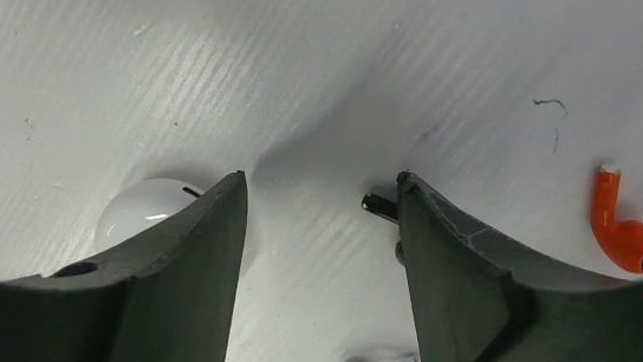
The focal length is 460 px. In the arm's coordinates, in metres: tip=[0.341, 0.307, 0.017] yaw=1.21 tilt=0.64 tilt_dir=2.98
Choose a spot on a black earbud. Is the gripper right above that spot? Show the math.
Black earbud: at (380, 202)
Going straight down, the gripper lands at: (324, 175)
Error right in the picture: about 0.019 m
Error up in the picture: about -0.008 m
Picture right, in the arm's axes = (cos(yaw), sin(yaw)) = (cos(1.21), sin(1.21)) = (0.353, 0.936)
Picture up, in the arm's axes = (-sin(yaw), cos(yaw)) = (-0.936, 0.353)
Move = error right * picture right + error up * picture up = 0.019 * (0.353, 0.936) + (-0.008) * (-0.936, 0.353) = (0.014, 0.015) m
Goal = tip + move = (0.341, 0.307) + (0.014, 0.015) = (0.355, 0.322) m
Distance to move = sqrt(0.014^2 + 0.015^2) = 0.021 m
Lined up (within 0.02 m)? 0.021 >= 0.02, so no
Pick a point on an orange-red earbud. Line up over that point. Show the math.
Orange-red earbud: at (621, 231)
Going straight down, the gripper lands at: (324, 175)
Error right in the picture: about 0.091 m
Error up in the picture: about -0.009 m
Picture right, in the arm's axes = (cos(yaw), sin(yaw)) = (cos(1.21), sin(1.21)) = (0.353, 0.936)
Picture up, in the arm's axes = (-sin(yaw), cos(yaw)) = (-0.936, 0.353)
Move = error right * picture right + error up * picture up = 0.091 * (0.353, 0.936) + (-0.009) * (-0.936, 0.353) = (0.041, 0.082) m
Goal = tip + move = (0.341, 0.307) + (0.041, 0.082) = (0.382, 0.389) m
Distance to move = sqrt(0.041^2 + 0.082^2) = 0.092 m
Lined up already (within 0.02 m)? 0.092 >= 0.02, so no
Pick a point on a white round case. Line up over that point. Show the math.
White round case: at (150, 206)
Going straight down, the gripper lands at: (324, 175)
Error right in the picture: about -0.056 m
Error up in the picture: about -0.008 m
Picture right, in the arm's axes = (cos(yaw), sin(yaw)) = (cos(1.21), sin(1.21)) = (0.353, 0.936)
Picture up, in the arm's axes = (-sin(yaw), cos(yaw)) = (-0.936, 0.353)
Move = error right * picture right + error up * picture up = -0.056 * (0.353, 0.936) + (-0.008) * (-0.936, 0.353) = (-0.012, -0.055) m
Goal = tip + move = (0.341, 0.307) + (-0.012, -0.055) = (0.329, 0.252) m
Distance to move = sqrt((-0.012)^2 + (-0.055)^2) = 0.056 m
Lined up already (within 0.02 m)? 0.056 >= 0.02, so no
